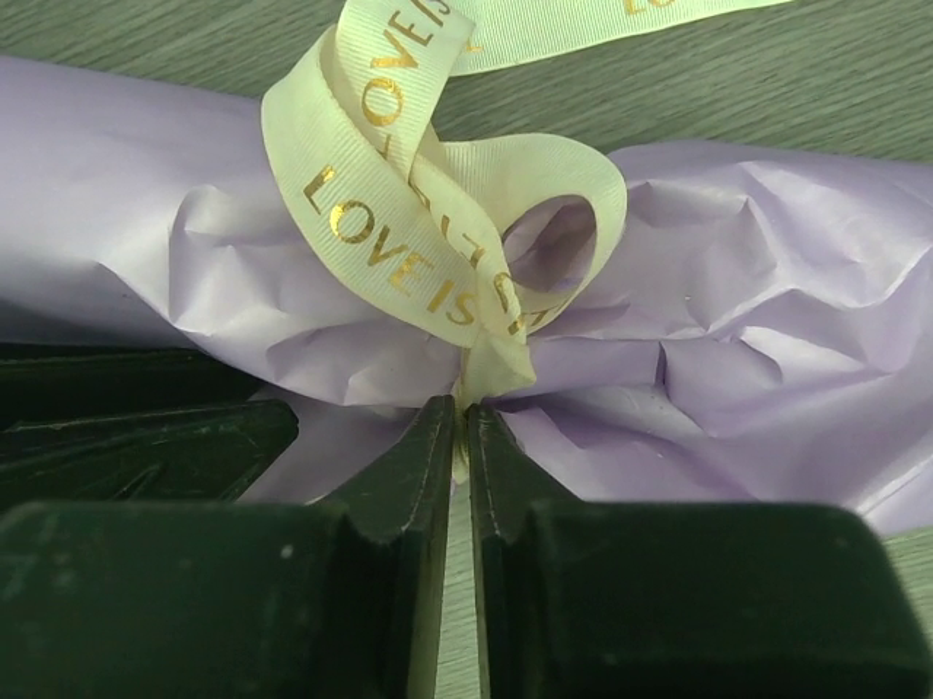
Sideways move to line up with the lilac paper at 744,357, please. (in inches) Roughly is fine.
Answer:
3 to the right
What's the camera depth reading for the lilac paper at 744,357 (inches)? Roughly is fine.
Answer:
7
